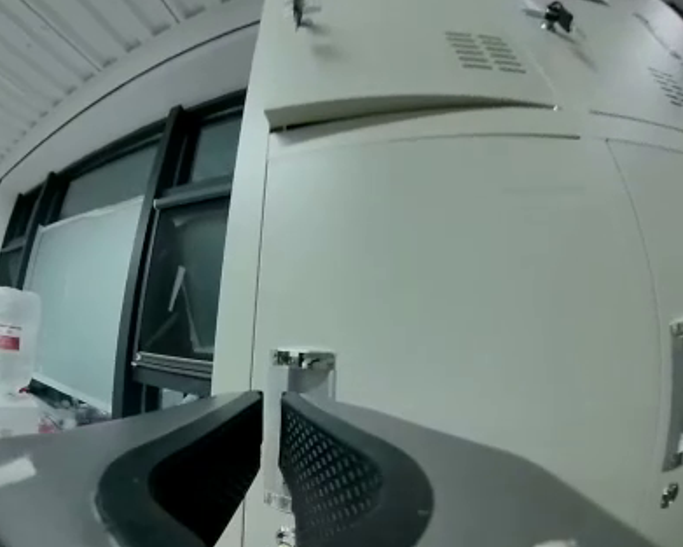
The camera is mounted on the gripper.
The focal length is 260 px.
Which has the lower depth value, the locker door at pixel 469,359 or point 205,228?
The nearer one is the locker door at pixel 469,359.
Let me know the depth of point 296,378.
It's 15.6 centimeters away.
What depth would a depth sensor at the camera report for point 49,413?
Looks like 102.1 centimeters.
